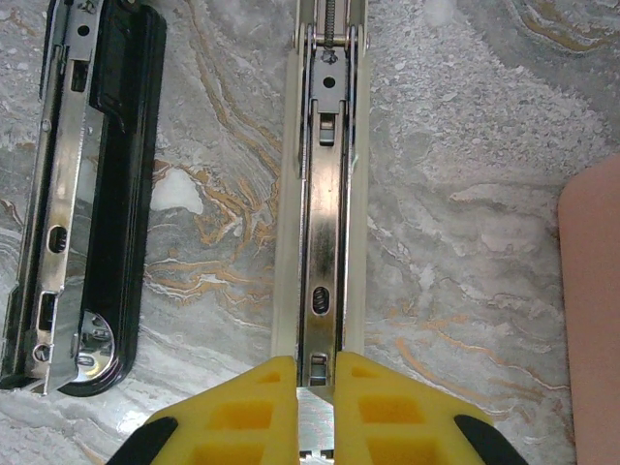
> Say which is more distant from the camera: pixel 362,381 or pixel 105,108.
pixel 105,108
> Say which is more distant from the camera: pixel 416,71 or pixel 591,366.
pixel 416,71
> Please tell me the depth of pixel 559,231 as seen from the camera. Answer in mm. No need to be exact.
145
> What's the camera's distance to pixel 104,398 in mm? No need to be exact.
152
